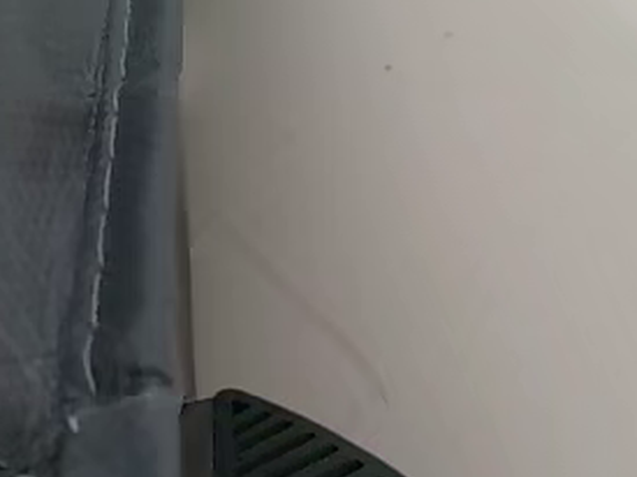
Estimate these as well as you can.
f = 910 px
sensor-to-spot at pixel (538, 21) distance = 17.5 centimeters
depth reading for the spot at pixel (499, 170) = 16.7 centimeters
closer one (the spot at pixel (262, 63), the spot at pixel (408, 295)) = The spot at pixel (408, 295)
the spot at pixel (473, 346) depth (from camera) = 15.6 centimeters
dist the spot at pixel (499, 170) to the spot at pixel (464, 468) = 5.3 centimeters
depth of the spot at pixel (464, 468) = 14.8 centimeters
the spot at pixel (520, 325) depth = 15.3 centimeters
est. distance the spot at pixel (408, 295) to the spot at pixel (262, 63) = 7.2 centimeters
